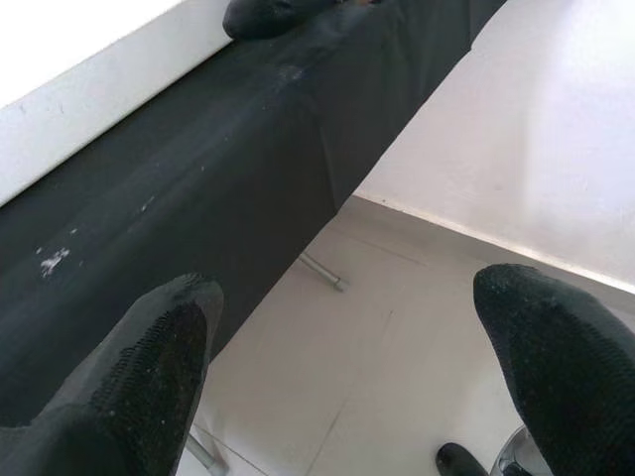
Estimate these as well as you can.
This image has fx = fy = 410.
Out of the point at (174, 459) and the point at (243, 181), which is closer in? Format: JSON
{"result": "point at (174, 459)"}
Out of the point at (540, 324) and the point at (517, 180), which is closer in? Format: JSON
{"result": "point at (540, 324)"}
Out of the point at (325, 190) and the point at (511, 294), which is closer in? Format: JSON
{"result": "point at (511, 294)"}
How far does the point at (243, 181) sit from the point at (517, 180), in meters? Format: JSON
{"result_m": 0.720}
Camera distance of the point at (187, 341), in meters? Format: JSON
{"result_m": 0.078}
